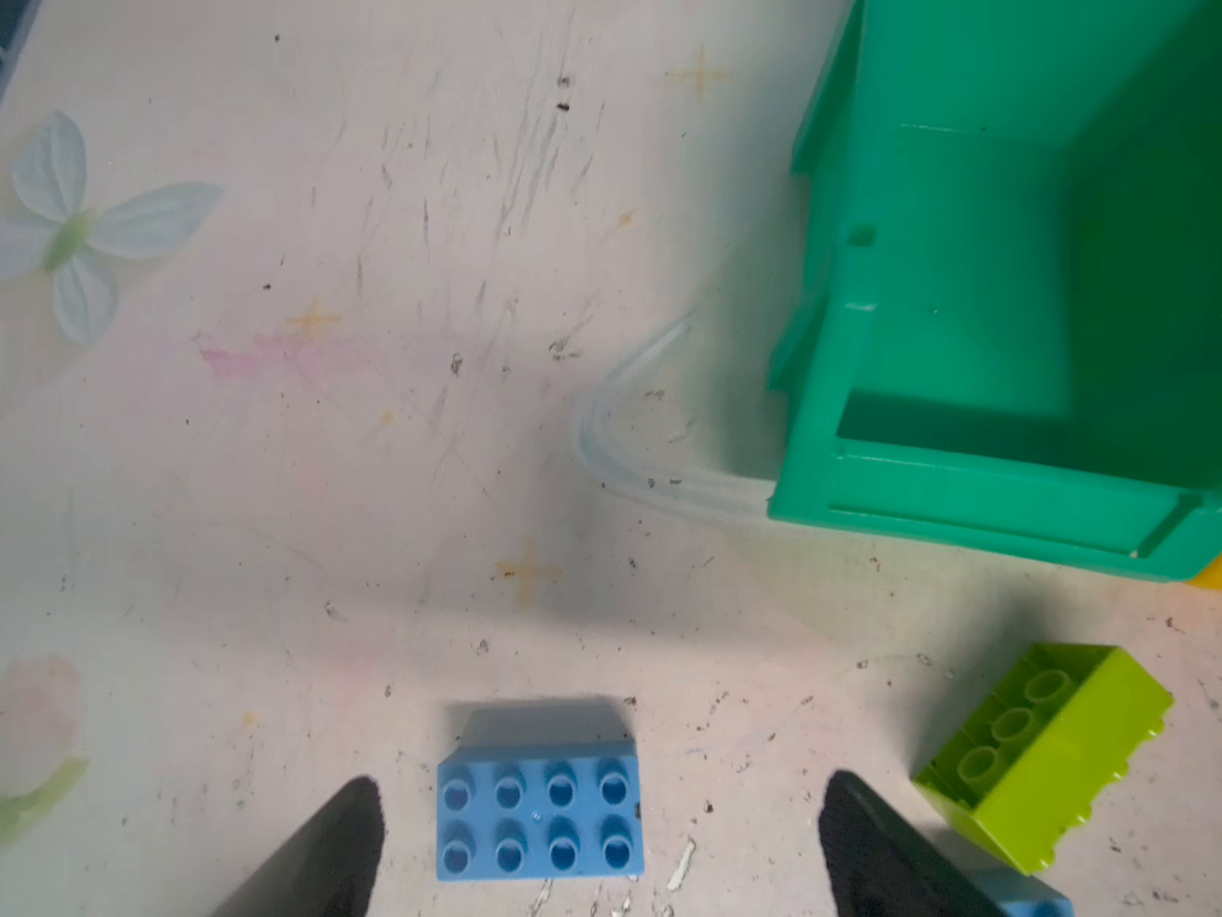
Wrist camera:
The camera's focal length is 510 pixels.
1. Determine the distance from the blue lego at pixel (537, 807) to the green container at pixel (1061, 364). Tell me briefly.
~23.7 cm
2. How far off is the blue lego at pixel (537, 807) from whoever took this picture? Tell me briefly.
Maybe 16.2 cm.
3. What's the depth of the green container at pixel (1061, 364) in this frame? Tell me briefly.
19.0 cm.
4. Measure longest side of the blue lego at pixel (537, 807). Tell me briefly.
6.4 cm.
